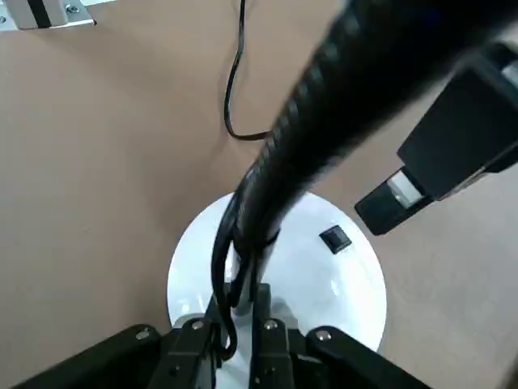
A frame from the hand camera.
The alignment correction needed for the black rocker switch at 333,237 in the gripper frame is 59 mm to the right and 15 mm up.
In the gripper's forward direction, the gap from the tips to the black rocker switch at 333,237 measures 71 mm.
